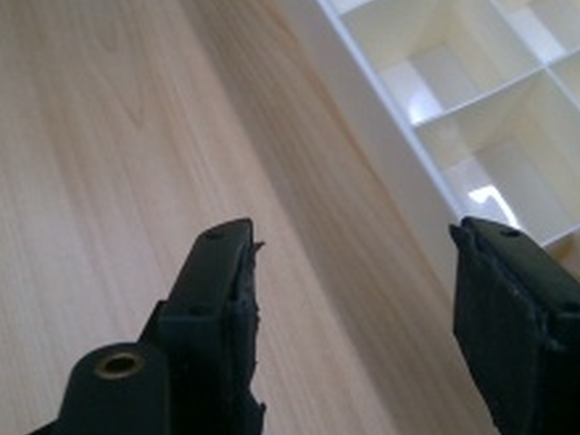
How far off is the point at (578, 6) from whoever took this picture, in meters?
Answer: Its depth is about 0.265 m.
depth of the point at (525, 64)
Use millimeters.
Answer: The point at (525, 64) sits about 213 mm away.
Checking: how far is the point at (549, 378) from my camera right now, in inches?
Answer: Around 2.8 in.
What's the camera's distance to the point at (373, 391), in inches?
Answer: About 8.6 in from the camera.
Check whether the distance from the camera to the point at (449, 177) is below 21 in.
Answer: yes
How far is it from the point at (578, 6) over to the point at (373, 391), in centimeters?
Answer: Somewhere around 20.1 cm.
